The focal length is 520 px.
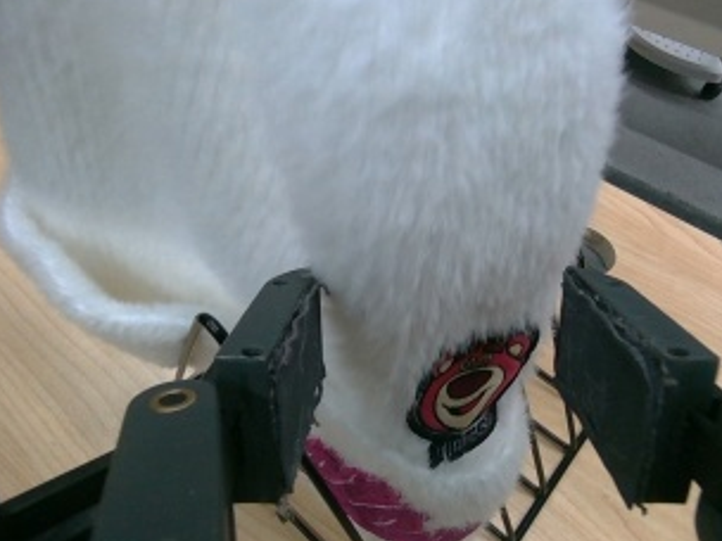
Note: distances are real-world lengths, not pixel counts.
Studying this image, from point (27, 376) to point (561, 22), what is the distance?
0.331 m

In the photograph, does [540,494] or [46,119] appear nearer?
[46,119]

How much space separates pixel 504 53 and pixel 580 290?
0.047 metres

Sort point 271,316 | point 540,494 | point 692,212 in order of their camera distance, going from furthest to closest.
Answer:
point 692,212, point 540,494, point 271,316

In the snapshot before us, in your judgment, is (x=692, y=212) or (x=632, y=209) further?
(x=692, y=212)

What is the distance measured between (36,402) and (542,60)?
317 mm

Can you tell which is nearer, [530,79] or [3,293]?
[530,79]

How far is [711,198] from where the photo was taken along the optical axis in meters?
1.235

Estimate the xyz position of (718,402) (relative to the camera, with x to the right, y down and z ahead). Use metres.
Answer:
(0.049, 0.018, 0.067)

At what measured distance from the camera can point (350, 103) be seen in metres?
0.106

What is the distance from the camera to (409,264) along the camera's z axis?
0.114 metres

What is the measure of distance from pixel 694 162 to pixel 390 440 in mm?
1513

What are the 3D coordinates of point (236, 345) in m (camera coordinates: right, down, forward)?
(-0.017, 0.011, 0.075)

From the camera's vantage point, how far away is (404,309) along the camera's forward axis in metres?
0.120

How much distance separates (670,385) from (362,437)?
0.305 ft

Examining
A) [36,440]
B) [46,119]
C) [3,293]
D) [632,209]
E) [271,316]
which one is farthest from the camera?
[632,209]

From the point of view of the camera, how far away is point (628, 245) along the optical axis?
37.6cm

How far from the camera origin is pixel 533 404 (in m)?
0.297

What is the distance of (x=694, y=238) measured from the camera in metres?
0.382

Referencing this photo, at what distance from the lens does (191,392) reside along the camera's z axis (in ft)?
0.229

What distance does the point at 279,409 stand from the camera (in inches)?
2.90

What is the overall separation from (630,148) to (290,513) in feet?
4.636

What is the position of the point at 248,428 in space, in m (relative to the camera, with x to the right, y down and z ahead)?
(-0.015, 0.022, 0.072)
